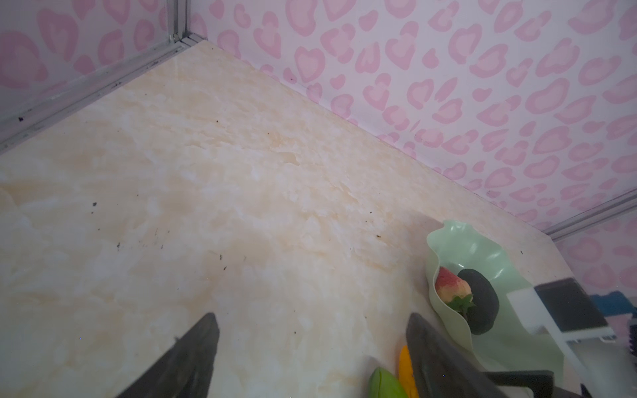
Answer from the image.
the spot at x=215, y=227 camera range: 27.2 cm
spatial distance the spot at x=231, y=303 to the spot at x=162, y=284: 6.7 cm
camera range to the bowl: 40.1 cm
